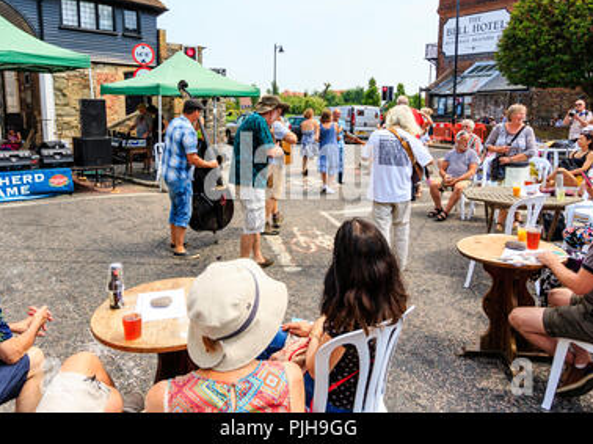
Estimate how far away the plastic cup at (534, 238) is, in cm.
336.3
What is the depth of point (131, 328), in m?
2.273
